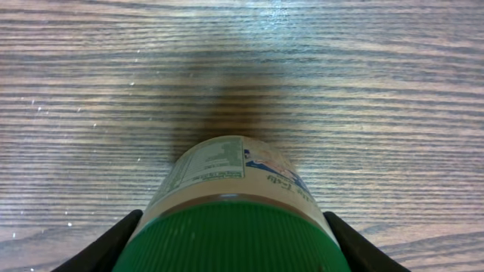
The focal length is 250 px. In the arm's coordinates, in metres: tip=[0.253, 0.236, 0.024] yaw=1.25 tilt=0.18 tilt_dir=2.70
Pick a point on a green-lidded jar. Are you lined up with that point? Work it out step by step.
Green-lidded jar: at (232, 219)
Where the gripper would land: (238, 187)
Offset right in the picture ≈ -0.002 m
Offset up in the picture ≈ 0.025 m, after correcting for the viewing angle (in raw pixels, the point is below the landing spot)
Picture right, in the arm's axes = (cos(yaw), sin(yaw)) = (cos(1.25), sin(1.25)) = (0.315, 0.949)
Picture up, in the arm's axes = (-sin(yaw), cos(yaw)) = (-0.949, 0.315)
Move = offset right * picture right + offset up * picture up = -0.002 * (0.315, 0.949) + 0.025 * (-0.949, 0.315) = (-0.024, 0.006) m
New position = tip + move = (0.253, 0.236) + (-0.024, 0.006) = (0.229, 0.242) m
Distance to move = sqrt((-0.024)^2 + 0.006^2) = 0.025 m
Lined up (within 0.02 m)? 0.025 >= 0.02, so no
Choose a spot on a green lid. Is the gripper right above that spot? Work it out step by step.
Green lid: at (222, 235)
Where the gripper would land: (238, 187)
Offset right in the picture ≈ -0.004 m
Offset up in the picture ≈ 0.024 m, after correcting for the viewing angle (in raw pixels, the point is below the landing spot)
Picture right, in the arm's axes = (cos(yaw), sin(yaw)) = (cos(1.25), sin(1.25)) = (0.315, 0.949)
Picture up, in the arm's axes = (-sin(yaw), cos(yaw)) = (-0.949, 0.315)
Move = offset right * picture right + offset up * picture up = -0.004 * (0.315, 0.949) + 0.024 * (-0.949, 0.315) = (-0.024, 0.004) m
New position = tip + move = (0.253, 0.236) + (-0.024, 0.004) = (0.229, 0.240) m
Distance to move = sqrt((-0.024)^2 + 0.004^2) = 0.024 m
Lined up (within 0.02 m)? 0.024 >= 0.02, so no
